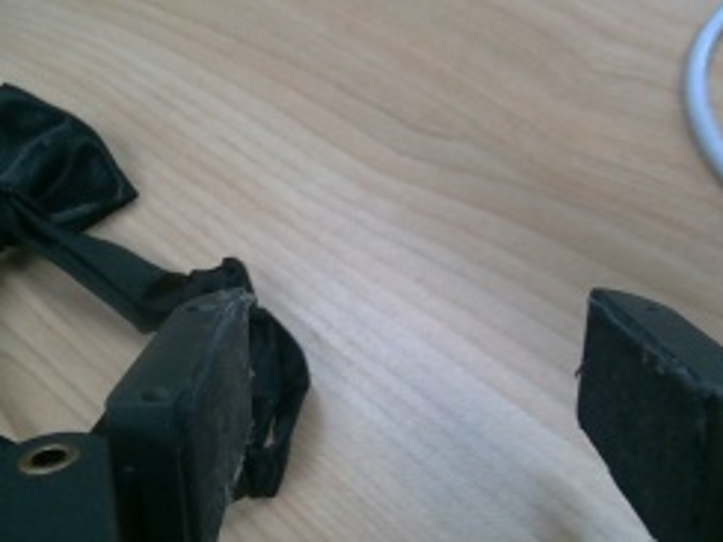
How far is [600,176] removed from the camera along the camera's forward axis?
0.562ft

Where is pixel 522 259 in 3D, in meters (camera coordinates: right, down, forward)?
(0.040, -0.003, 0.160)

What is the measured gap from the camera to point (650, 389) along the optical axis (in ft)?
0.262

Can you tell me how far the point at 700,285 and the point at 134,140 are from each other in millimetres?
167

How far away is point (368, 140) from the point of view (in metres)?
0.191

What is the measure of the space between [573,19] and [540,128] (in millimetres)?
51

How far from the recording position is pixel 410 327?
154 mm

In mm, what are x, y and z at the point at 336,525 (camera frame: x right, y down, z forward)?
(-5, 52, 130)

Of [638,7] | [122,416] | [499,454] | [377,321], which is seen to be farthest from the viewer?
[638,7]

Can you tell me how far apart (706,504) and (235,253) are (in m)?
0.131

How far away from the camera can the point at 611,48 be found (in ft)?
0.650

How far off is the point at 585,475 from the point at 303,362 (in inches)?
2.50

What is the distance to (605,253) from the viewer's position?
0.158 metres

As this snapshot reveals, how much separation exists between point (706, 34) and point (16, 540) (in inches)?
8.25

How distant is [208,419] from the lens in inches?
3.00

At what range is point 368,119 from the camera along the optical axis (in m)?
0.196

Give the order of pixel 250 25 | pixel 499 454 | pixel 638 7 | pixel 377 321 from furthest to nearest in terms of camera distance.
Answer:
pixel 250 25 → pixel 638 7 → pixel 377 321 → pixel 499 454

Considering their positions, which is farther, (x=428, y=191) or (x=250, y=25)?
(x=250, y=25)

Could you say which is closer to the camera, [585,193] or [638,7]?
[585,193]

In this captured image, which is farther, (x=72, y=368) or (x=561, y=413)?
(x=72, y=368)

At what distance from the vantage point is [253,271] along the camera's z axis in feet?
0.557

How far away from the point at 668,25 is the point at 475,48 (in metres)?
0.059

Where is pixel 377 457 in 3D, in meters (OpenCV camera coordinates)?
(0.004, 0.040, 0.137)
